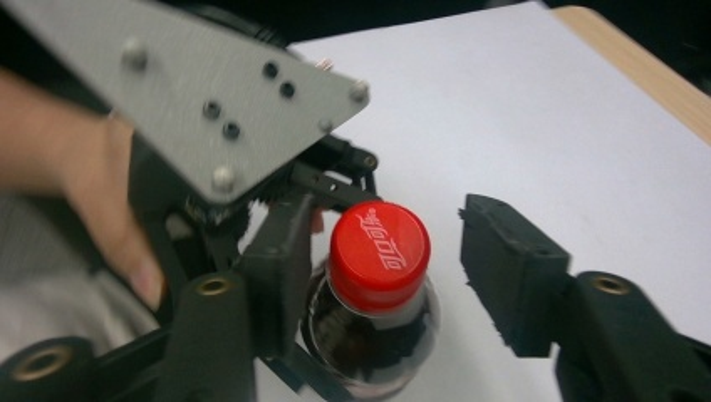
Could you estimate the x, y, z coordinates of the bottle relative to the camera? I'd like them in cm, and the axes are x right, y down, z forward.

(0.6, 4.1, 12.6)

